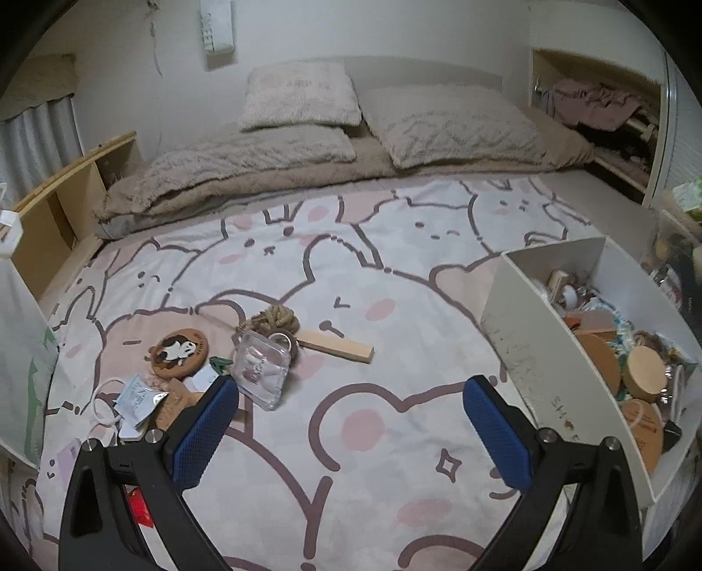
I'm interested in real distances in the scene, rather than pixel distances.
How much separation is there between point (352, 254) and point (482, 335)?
24.3 centimetres

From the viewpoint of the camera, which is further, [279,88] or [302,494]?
[279,88]

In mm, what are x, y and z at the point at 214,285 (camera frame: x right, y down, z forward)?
(-234, -28, 431)

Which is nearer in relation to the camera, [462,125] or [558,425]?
[558,425]

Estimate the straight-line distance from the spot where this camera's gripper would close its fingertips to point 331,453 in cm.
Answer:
15.3

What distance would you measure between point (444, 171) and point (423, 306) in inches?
21.77

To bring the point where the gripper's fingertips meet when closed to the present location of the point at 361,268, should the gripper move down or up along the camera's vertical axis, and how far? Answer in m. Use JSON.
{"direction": "up", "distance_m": 0.087}

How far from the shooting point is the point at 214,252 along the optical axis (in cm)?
50.0

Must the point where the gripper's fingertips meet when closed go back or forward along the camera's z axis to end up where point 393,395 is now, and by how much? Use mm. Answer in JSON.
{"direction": "forward", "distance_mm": 140}

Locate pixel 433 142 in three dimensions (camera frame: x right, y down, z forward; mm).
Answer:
(249, -465, 667)

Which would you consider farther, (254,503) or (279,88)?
(279,88)

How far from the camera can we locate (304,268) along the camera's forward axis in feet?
1.432

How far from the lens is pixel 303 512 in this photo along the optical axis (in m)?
0.189

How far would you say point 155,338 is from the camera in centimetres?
34.7

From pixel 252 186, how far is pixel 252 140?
0.522 ft

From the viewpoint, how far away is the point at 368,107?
0.760 meters

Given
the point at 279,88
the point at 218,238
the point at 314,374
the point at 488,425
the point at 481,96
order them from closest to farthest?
the point at 488,425
the point at 314,374
the point at 218,238
the point at 279,88
the point at 481,96

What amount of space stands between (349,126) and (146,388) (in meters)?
0.882

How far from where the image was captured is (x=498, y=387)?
0.260m

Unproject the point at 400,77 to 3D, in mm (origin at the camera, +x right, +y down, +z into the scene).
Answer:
(215, -920, 810)

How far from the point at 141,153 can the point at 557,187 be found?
1591 millimetres

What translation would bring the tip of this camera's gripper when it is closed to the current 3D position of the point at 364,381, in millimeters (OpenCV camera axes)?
(18, 53, 157)

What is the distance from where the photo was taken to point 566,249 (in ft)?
0.897

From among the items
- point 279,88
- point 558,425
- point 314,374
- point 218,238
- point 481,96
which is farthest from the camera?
point 481,96

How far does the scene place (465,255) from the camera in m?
0.432

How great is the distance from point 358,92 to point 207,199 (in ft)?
2.310

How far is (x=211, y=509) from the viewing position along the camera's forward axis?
18.4 cm
